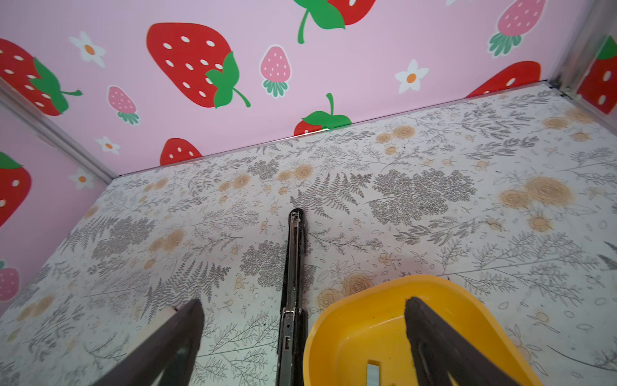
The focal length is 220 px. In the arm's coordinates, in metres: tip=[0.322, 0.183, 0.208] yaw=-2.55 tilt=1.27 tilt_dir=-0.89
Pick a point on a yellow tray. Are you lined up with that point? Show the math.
Yellow tray: pixel (356, 334)
Going straight down, the gripper lands at: (358, 372)
Gap right in the image: about 0.005 m
Gap up in the image: about 0.031 m
Image right, in the arm's axes = (cos(yaw), sin(yaw)) = (cos(-2.55), sin(-2.55)) = (-0.830, -0.558)
Image up, in the arm's axes = (-sin(yaw), cos(yaw)) = (0.558, -0.830)
Move = gap right * image right + gap up * image up = 0.005 * (-0.830, -0.558) + 0.031 * (0.558, -0.830) = (0.013, -0.029) m
Goal = tip + move = (0.322, 0.183) + (0.013, -0.029) = (0.335, 0.154) m
Length of the move = sqrt(0.013^2 + (-0.029)^2) = 0.032 m
Lined up (within 0.02 m)? 0.032 >= 0.02, so no
